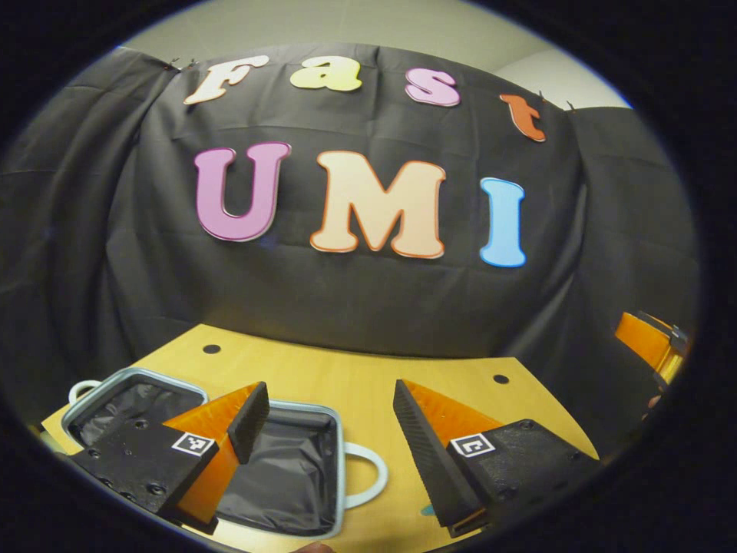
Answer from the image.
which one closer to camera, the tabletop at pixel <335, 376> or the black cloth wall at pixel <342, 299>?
The tabletop
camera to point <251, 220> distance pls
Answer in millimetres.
Around 556 millimetres
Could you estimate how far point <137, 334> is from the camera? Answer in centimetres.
Around 58.8 centimetres
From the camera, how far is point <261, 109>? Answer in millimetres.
Around 483 millimetres
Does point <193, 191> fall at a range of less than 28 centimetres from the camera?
No
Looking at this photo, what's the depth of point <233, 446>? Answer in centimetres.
Around 6.6 centimetres
